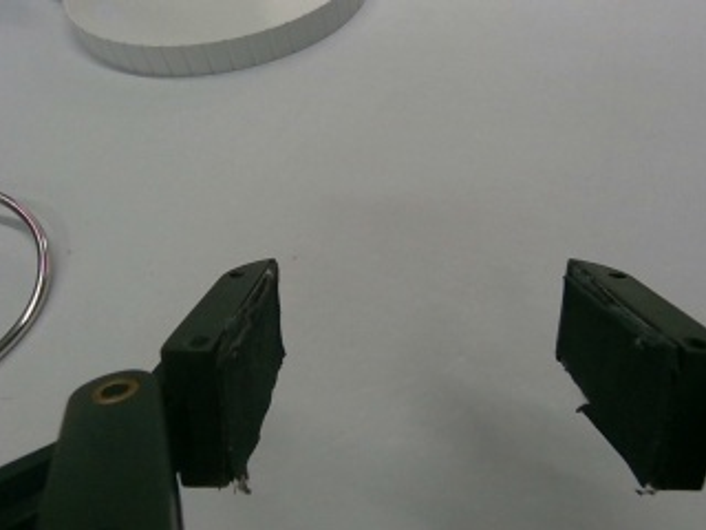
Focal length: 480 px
So is the point at 552,451 further from the camera than 0.05 m, would you say?
Answer: yes
So is the point at 294,486 further from the camera than 0.2 m, would you say?
Answer: no
So is the point at 400,418 further from the camera than 0.07 m, would you say?
Answer: yes
